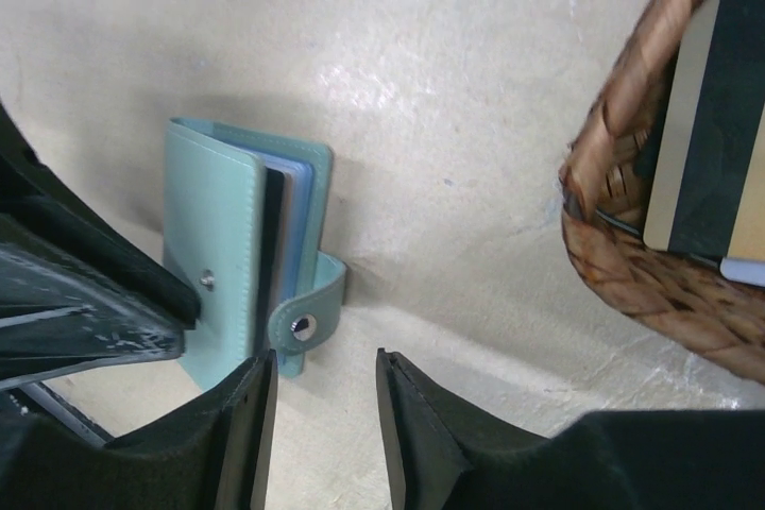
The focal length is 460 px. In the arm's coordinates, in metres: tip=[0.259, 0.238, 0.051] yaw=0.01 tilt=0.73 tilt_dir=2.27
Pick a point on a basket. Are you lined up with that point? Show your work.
Basket: pixel (618, 255)
Spot straight below the gripper: (381, 331)
Offset right in the picture ≈ 0.073 m
Offset up in the picture ≈ 0.050 m
Picture right, in the arm's axes = (cos(yaw), sin(yaw)) = (cos(0.01), sin(0.01)) = (1.000, 0.010)
Picture up, in the arm's axes = (-sin(yaw), cos(yaw)) = (-0.010, 1.000)
Move = offset right * picture right + offset up * picture up = 0.073 * (1.000, 0.010) + 0.050 * (-0.010, 1.000) = (0.072, 0.051) m
New position = tip + move = (0.259, 0.238) + (0.072, 0.051) = (0.331, 0.289) m
Distance to move = sqrt(0.072^2 + 0.051^2) = 0.088 m
Lined up (within 0.02 m)? 0.088 >= 0.02, so no
